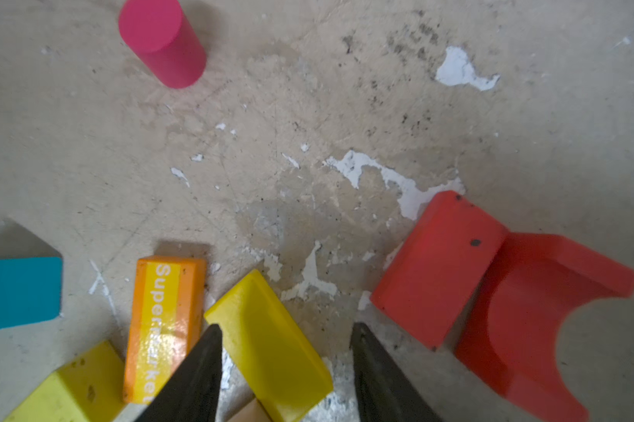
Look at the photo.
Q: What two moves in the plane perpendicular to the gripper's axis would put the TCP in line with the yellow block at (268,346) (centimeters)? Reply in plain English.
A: The in-plane displacement from the gripper axis to the yellow block at (268,346) amounts to 0.6 centimeters left and 2.1 centimeters down.
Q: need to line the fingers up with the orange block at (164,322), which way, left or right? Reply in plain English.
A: To grasp the orange block at (164,322), the jaws have to slide left.
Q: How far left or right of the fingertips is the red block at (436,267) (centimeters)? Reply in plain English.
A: To line the gripper up with the red block at (436,267), it needs to move 6.7 centimeters right.
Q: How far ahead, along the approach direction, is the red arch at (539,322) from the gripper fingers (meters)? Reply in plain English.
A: The forward offset of the red arch at (539,322) from the gripper's fingertips along the gripper's axis is 0.013 meters.
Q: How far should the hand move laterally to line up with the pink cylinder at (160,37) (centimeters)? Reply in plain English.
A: The left/right gap between the gripper fingers and the pink cylinder at (160,37) measures 5.3 centimeters left.
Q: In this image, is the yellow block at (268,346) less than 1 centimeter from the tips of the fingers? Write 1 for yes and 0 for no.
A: 0
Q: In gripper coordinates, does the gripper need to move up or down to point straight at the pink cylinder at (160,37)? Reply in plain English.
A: In the tool frame, pointing straight at the pink cylinder at (160,37) requires the gripper to move up.
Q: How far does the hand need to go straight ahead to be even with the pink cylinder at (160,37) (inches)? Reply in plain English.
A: Projected onto the approach axis, the distance from the fingertips to the pink cylinder at (160,37) comes to 2.7 inches.
